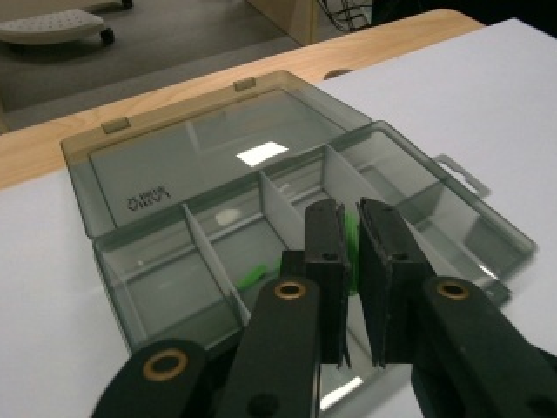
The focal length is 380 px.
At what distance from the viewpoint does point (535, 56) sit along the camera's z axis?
1.277 feet

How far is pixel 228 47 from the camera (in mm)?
1662

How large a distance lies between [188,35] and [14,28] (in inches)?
25.49

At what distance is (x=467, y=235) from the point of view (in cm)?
22.5

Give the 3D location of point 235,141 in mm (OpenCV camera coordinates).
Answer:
(-33, -53, 302)

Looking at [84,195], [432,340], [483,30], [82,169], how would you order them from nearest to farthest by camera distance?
[432,340] < [84,195] < [82,169] < [483,30]

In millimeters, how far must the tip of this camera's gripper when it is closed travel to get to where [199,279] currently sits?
137

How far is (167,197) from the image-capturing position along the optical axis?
25.7 centimetres

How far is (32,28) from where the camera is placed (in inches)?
60.04

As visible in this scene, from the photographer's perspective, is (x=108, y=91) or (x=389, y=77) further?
(x=108, y=91)

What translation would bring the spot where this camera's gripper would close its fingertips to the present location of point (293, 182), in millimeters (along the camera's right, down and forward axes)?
(-8, -26, 145)

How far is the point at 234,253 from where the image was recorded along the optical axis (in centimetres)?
24.0

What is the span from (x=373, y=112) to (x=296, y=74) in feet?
0.379

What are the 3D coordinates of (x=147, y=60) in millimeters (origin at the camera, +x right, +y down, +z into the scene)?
(-542, -618, 1609)

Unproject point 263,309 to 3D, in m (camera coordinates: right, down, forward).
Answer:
(-0.002, 0.018, 0.067)

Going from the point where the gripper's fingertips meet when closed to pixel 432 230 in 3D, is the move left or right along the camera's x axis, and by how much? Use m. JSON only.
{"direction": "right", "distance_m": 0.084}

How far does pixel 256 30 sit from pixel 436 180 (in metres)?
1.740

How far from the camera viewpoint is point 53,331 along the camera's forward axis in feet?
0.698

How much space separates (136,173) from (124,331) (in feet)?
0.450

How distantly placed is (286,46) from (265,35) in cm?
13.4

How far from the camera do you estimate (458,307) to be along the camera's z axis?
6.3 cm

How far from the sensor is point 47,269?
23.8 centimetres

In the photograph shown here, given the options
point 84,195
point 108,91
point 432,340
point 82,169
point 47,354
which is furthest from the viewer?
point 108,91

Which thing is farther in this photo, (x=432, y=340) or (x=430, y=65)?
(x=430, y=65)

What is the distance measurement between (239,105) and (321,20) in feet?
5.133

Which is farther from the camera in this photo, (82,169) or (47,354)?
(82,169)

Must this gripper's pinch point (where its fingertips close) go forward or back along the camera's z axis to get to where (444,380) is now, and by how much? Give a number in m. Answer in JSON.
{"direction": "back", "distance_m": 0.050}
